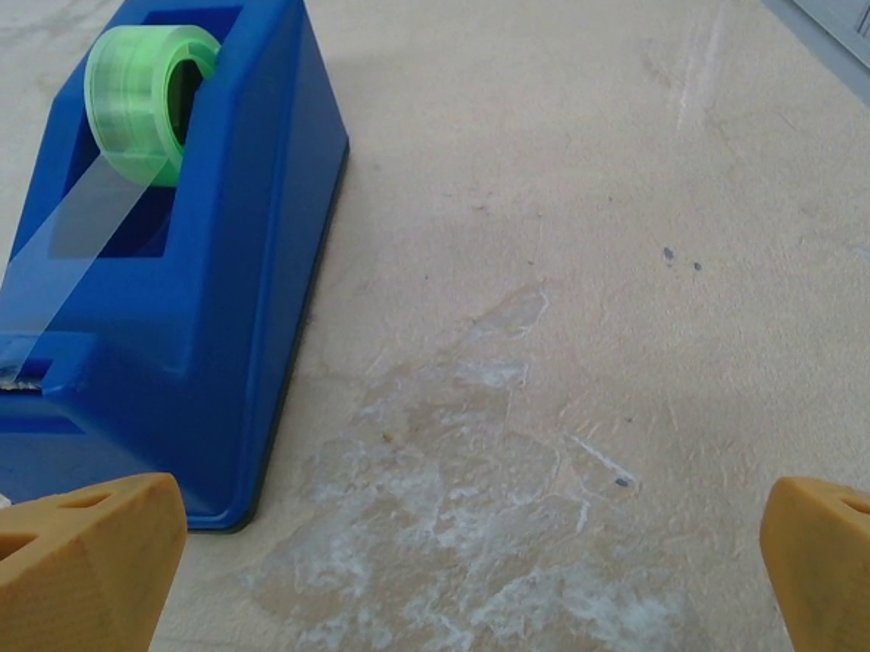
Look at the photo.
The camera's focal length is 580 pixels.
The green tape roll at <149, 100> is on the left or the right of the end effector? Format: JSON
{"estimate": "left"}

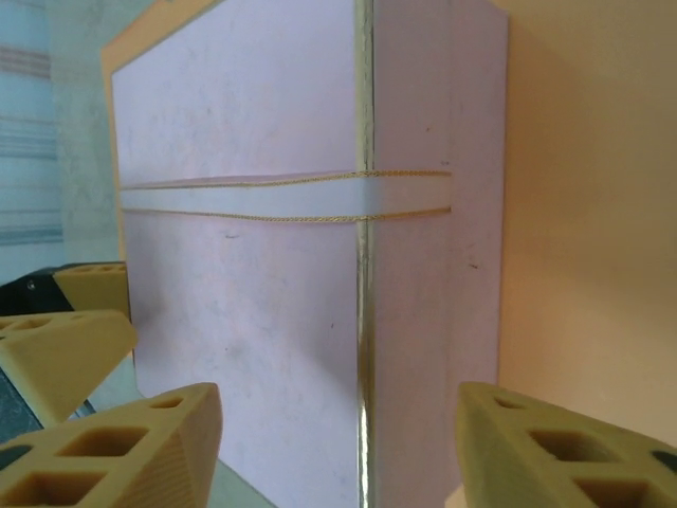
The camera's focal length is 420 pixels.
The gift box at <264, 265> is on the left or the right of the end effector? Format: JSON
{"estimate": "left"}

